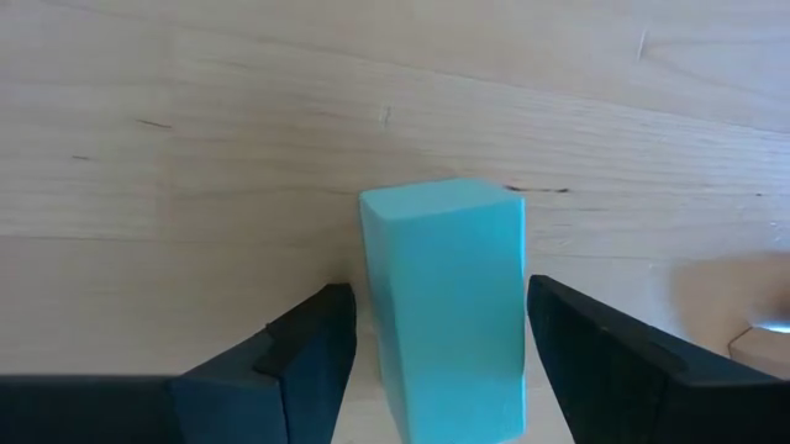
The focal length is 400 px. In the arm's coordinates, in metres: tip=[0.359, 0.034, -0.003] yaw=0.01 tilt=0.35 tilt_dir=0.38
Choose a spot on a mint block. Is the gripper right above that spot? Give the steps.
Mint block: pixel (446, 296)
Spot straight below the gripper: (435, 296)
Offset right in the picture ≈ -0.008 m, after correcting for the viewing angle (in raw pixels, the point is right of the landing spot)
Offset up in the picture ≈ 0.010 m
Picture right, in the arm's axes = (cos(yaw), sin(yaw)) = (cos(0.01), sin(0.01)) = (1.000, 0.010)
Picture up, in the arm's axes = (-sin(yaw), cos(yaw)) = (-0.010, 1.000)
Move = offset right × picture right + offset up × picture up = -0.008 × (1.000, 0.010) + 0.010 × (-0.010, 1.000) = (-0.008, 0.010) m
Goal = tip + move = (0.359, 0.034) + (-0.008, 0.010) = (0.351, 0.044) m
Length of the move = √((-0.008)² + 0.010²) = 0.013 m
Lined up (within 0.02 m)? 0.013 < 0.02, so yes
